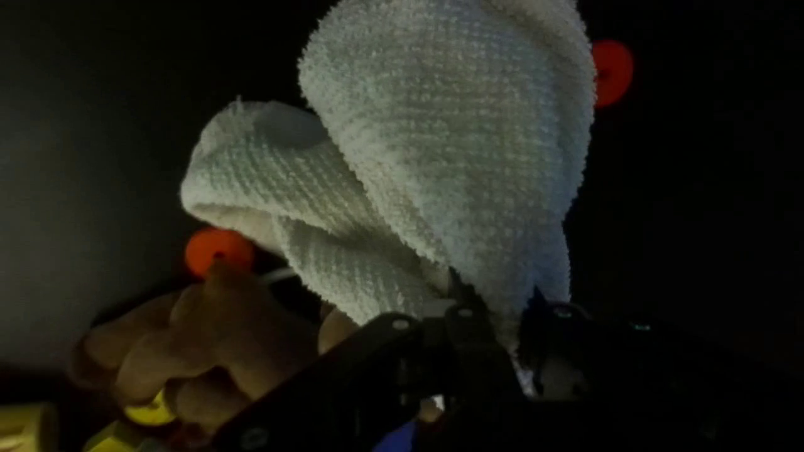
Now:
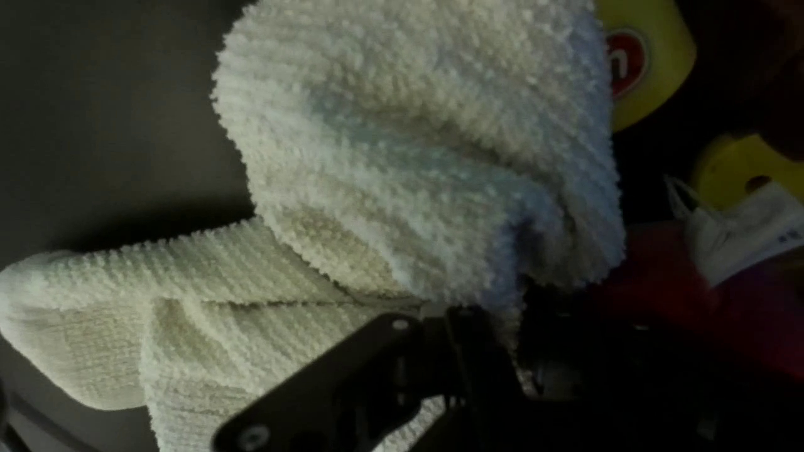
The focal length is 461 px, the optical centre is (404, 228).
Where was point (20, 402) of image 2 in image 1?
out of view
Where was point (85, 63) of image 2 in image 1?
out of view
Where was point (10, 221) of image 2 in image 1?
out of view
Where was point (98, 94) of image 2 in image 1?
out of view
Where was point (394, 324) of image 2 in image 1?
on the gripper
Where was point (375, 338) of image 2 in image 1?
on the gripper
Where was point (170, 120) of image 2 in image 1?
out of view
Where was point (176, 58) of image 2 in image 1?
out of view
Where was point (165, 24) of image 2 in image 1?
out of view
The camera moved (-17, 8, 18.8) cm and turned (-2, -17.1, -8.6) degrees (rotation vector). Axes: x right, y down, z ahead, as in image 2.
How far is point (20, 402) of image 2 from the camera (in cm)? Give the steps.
Same point in image 1: out of view, so can't triangulate
Estimated depth ≈ 28.6 cm
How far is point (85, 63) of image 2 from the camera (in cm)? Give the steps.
Same point in image 1: out of view, so can't triangulate
Estimated depth ≈ 16.7 cm
